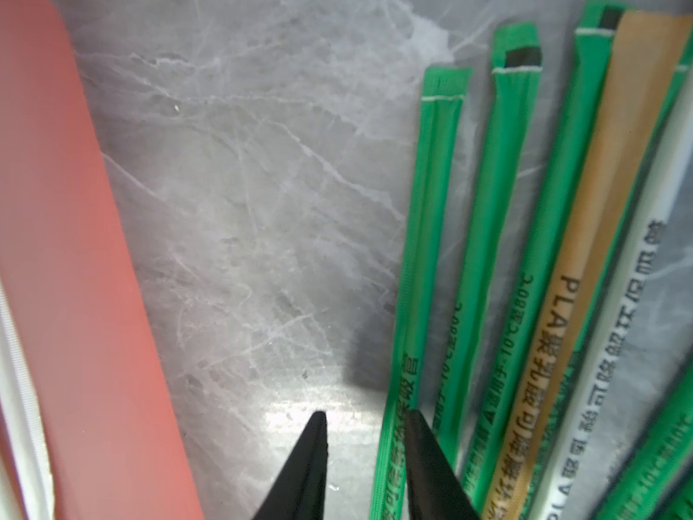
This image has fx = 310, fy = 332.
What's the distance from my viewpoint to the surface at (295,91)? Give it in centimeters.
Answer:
10.2
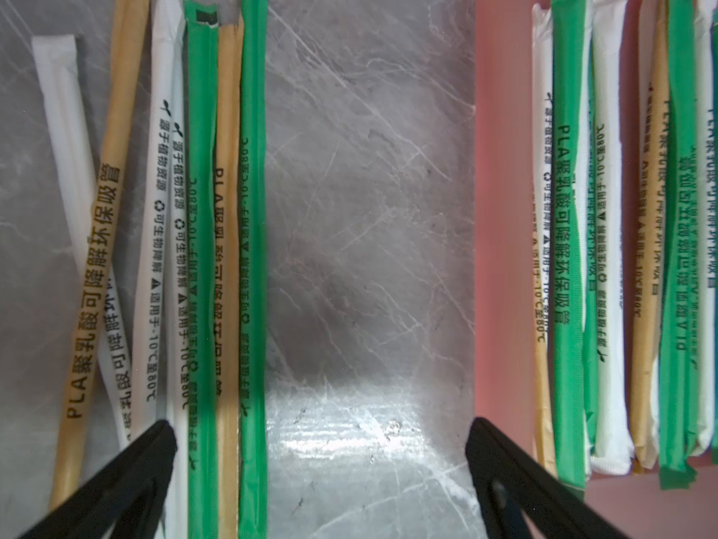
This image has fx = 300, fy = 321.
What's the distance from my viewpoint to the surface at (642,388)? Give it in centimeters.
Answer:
17.1
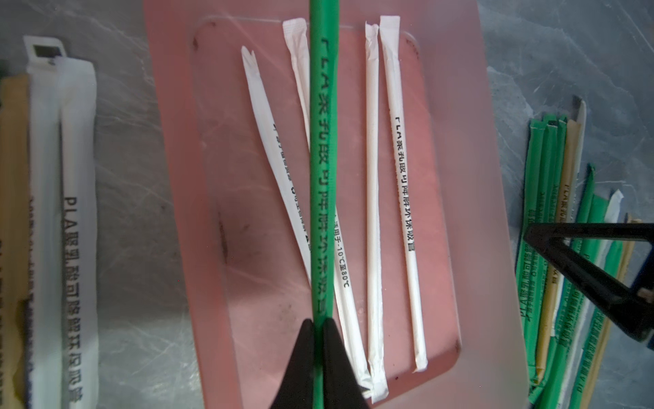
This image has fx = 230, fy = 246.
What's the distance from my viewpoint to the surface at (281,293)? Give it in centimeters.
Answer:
14.1
